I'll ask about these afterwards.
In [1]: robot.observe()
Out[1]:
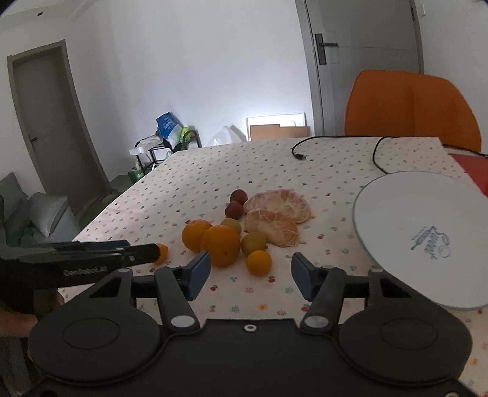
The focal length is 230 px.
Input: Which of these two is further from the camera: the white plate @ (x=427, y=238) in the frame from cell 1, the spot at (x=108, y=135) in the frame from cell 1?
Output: The spot at (x=108, y=135) in the frame from cell 1
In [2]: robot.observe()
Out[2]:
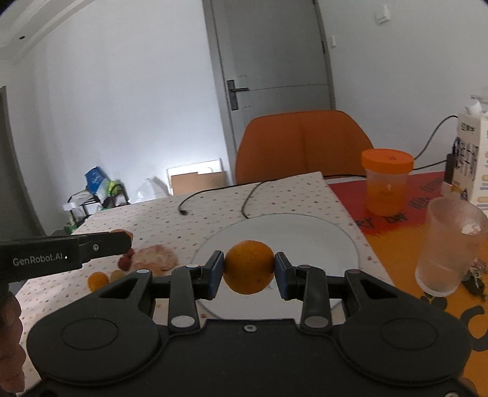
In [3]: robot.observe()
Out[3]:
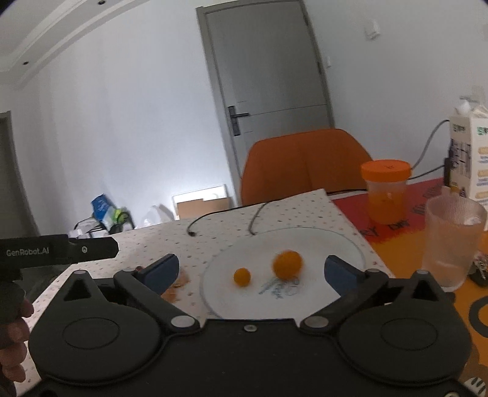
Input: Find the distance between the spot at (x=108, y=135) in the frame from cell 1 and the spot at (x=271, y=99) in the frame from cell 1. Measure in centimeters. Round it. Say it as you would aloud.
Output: One hundred ninety-six centimetres
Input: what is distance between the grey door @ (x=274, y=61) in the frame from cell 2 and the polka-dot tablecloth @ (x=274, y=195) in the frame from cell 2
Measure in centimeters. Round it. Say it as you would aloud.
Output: One hundred forty centimetres
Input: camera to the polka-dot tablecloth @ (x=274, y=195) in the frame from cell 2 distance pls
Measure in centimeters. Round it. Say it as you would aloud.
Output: Fifty centimetres
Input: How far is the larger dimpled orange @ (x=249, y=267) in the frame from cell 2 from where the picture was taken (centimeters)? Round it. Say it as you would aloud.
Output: Twelve centimetres
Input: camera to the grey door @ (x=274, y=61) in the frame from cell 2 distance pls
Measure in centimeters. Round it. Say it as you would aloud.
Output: One hundred forty-five centimetres
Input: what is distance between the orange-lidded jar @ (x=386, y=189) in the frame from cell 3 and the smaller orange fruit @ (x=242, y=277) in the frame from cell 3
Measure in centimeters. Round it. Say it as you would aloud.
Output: Twenty-eight centimetres
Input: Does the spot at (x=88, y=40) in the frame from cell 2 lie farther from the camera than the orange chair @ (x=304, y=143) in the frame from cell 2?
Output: Yep
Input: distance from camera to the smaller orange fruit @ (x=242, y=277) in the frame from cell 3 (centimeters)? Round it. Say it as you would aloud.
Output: Thirty centimetres
